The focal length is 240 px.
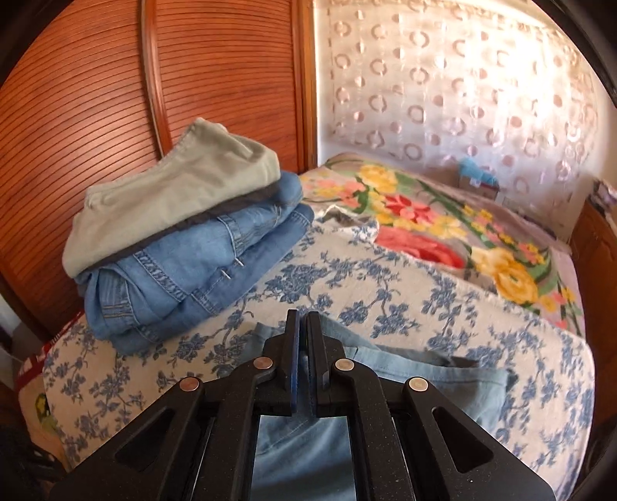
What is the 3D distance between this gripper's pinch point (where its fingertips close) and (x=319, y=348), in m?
0.042

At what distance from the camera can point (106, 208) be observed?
0.167 m

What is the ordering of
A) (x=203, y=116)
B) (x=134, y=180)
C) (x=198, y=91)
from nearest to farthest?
(x=134, y=180), (x=198, y=91), (x=203, y=116)

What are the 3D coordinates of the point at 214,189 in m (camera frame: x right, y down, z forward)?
(-0.076, -0.058, 0.191)

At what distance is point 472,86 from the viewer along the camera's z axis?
3.311ft

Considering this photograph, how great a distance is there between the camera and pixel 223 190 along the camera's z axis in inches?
7.67

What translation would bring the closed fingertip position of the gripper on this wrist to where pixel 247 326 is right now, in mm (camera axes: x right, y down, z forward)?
(-55, 35, 97)

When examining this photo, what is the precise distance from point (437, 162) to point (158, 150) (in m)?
1.831

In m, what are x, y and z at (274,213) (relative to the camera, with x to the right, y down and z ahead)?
(-0.029, -0.045, 0.248)

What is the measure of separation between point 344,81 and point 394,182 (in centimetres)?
124.6

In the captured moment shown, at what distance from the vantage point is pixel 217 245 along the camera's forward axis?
8.27 inches

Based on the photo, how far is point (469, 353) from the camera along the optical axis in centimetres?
18.1

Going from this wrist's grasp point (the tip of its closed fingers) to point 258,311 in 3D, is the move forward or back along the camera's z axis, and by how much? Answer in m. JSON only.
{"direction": "forward", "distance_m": 0.111}

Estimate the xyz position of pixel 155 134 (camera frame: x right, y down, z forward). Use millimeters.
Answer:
(-473, -391, 585)

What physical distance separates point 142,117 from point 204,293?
0.681 metres

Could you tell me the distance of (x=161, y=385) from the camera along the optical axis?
0.569ft

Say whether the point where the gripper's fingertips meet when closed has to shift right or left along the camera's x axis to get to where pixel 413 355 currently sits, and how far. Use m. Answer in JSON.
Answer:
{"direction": "right", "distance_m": 0.103}

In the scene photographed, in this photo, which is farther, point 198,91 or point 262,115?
point 262,115

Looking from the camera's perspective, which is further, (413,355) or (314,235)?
(314,235)

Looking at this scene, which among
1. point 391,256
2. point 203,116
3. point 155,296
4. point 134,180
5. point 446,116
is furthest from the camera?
point 446,116

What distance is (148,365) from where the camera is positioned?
0.617 ft

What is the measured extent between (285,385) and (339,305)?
0.178 m

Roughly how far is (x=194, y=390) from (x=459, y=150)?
78.04 inches

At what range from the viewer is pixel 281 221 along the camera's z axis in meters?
0.254

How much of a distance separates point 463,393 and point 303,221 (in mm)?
250

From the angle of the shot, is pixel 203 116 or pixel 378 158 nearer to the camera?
pixel 203 116

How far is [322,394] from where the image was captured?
0.219ft
